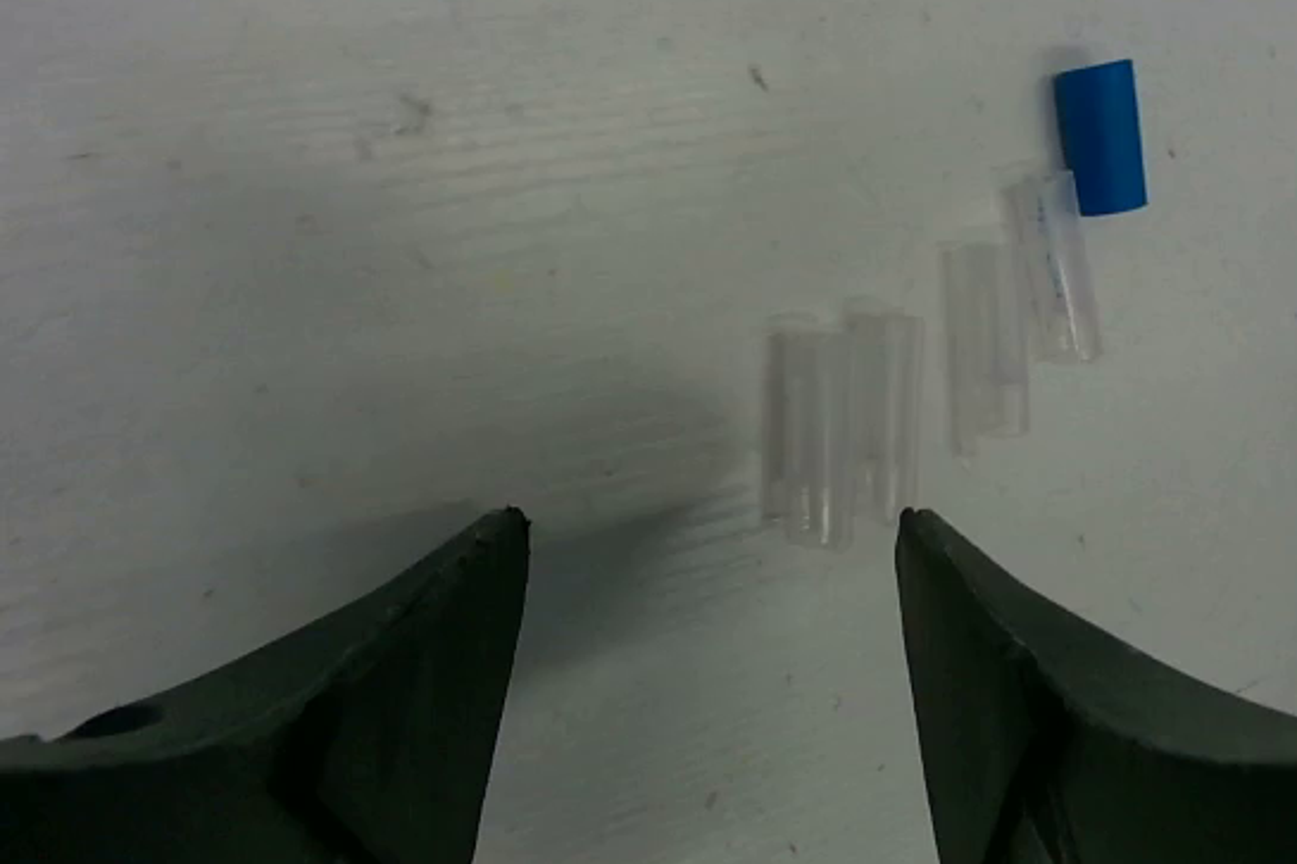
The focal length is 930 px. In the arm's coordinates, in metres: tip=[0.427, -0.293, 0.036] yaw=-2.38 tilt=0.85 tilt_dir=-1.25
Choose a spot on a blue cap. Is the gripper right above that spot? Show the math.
Blue cap: pixel (1098, 96)
Spot straight below the gripper: (674, 495)
Offset right in the picture ≈ 0.088 m
Offset up in the picture ≈ 0.076 m
Picture right, in the arm's axes = (cos(yaw), sin(yaw)) = (cos(-2.38), sin(-2.38)) = (-0.724, -0.690)
Picture up, in the arm's axes = (-sin(yaw), cos(yaw)) = (0.690, -0.724)
Move = offset right × picture right + offset up × picture up = 0.088 × (-0.724, -0.690) + 0.076 × (0.690, -0.724) = (-0.011, -0.116) m
New position = tip + move = (0.427, -0.293) + (-0.011, -0.116) = (0.416, -0.409) m
Distance to move = √((-0.011)² + (-0.116)²) = 0.117 m
Lined up (within 0.02 m)? 0.117 ≥ 0.02, so no
